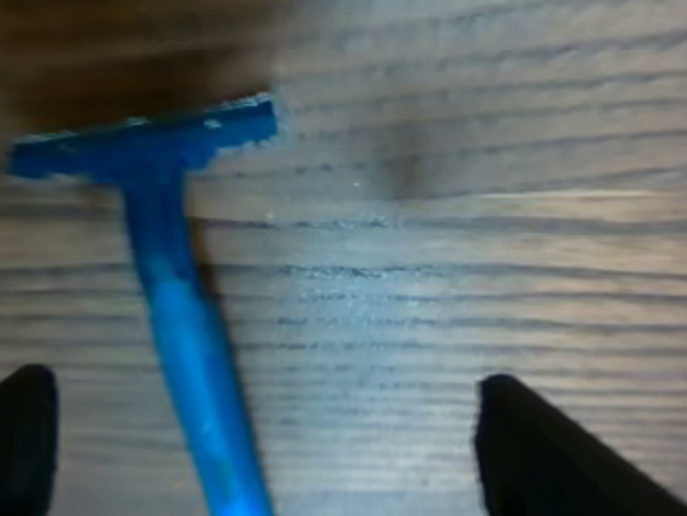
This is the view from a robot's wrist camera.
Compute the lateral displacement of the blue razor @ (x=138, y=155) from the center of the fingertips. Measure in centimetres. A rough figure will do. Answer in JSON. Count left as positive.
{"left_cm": 2}
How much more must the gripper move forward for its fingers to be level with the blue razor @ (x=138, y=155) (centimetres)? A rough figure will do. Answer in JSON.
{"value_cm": 3}
